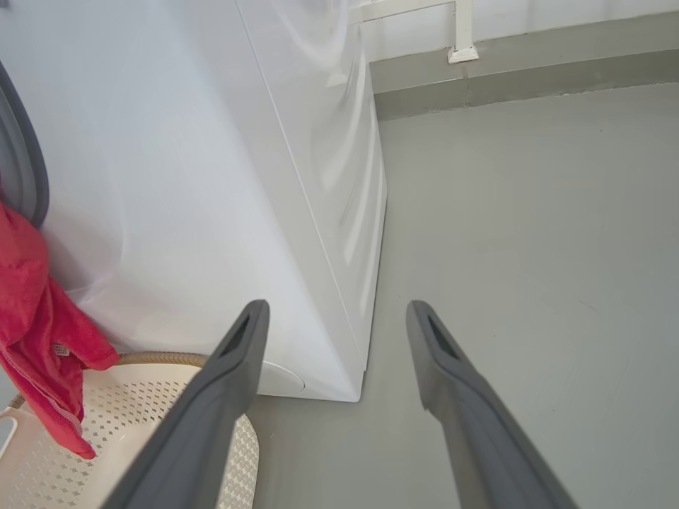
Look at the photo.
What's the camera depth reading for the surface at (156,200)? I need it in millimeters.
214 mm or so.
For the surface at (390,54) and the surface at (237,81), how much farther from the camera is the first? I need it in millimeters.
That's about 955 mm.
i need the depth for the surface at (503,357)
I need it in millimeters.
Its depth is about 420 mm.
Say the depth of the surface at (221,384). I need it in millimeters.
Around 70 mm.
